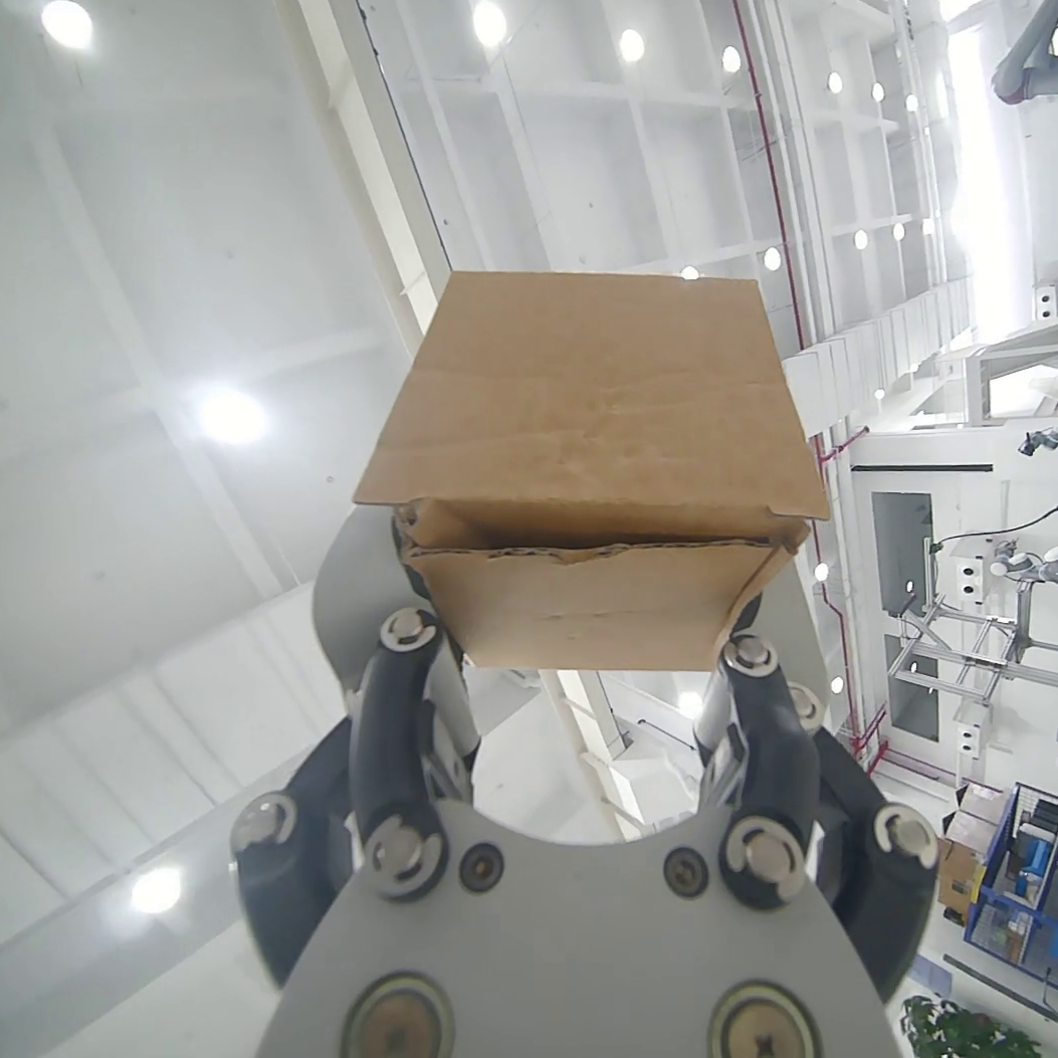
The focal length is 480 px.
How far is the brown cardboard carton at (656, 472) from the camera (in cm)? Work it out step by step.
Actual span: about 8.3 cm
Opposite edges: (366, 466), (818, 476)
Apparent span = sqrt((818 - 366)^2 + (476 - 466)^2) = 452 px
Depth = focal length * actual span / apparent span = 480 * 8.3 / 452 = 8.8 cm
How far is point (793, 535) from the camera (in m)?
0.09
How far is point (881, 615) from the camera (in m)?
5.37
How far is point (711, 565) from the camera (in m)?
0.09
